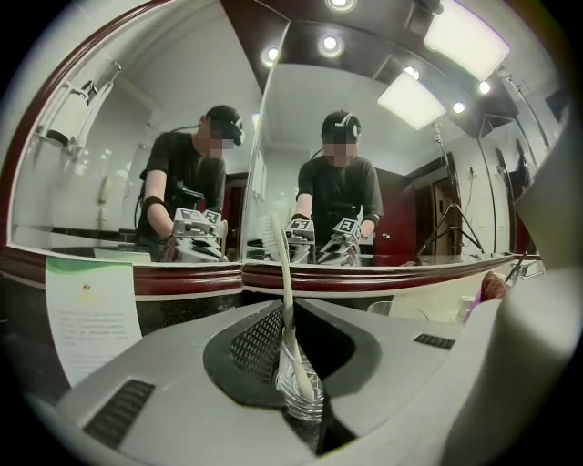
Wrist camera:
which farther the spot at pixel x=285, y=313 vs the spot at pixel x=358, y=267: The spot at pixel x=358, y=267.
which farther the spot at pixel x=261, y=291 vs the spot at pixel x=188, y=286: The spot at pixel x=261, y=291.
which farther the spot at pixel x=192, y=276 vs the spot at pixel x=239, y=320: The spot at pixel x=192, y=276.
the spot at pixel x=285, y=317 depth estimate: 9.9 centimeters.
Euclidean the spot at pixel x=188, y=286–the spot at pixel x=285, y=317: 11.6 centimeters.
